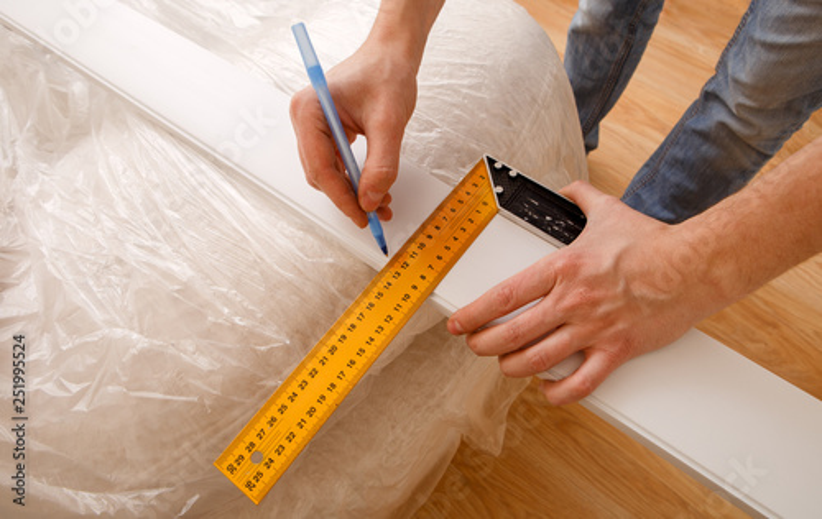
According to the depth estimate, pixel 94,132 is 49.5cm from the camera.
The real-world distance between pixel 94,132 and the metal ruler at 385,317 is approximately 29.4cm.
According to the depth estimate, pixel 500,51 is 54.9cm from the camera.
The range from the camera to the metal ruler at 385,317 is 40.6cm.
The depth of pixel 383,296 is 41.5cm.
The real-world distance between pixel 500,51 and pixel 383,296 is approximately 27.1cm.
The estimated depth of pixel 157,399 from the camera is 39.7cm.
